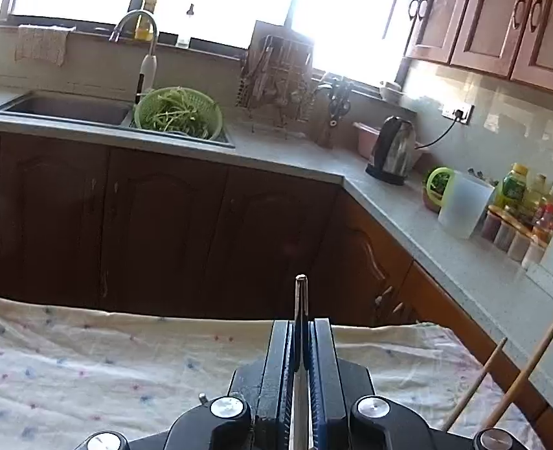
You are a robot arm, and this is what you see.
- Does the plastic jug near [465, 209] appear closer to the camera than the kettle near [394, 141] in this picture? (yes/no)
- yes
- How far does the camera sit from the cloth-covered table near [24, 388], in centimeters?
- 33.5 centimeters
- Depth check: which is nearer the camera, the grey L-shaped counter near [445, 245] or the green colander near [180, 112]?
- the grey L-shaped counter
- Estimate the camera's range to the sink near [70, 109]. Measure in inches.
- 51.0 inches
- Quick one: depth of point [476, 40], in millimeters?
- 1086 millimeters
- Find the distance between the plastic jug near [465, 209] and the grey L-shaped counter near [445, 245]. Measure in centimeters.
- 16.2 centimeters
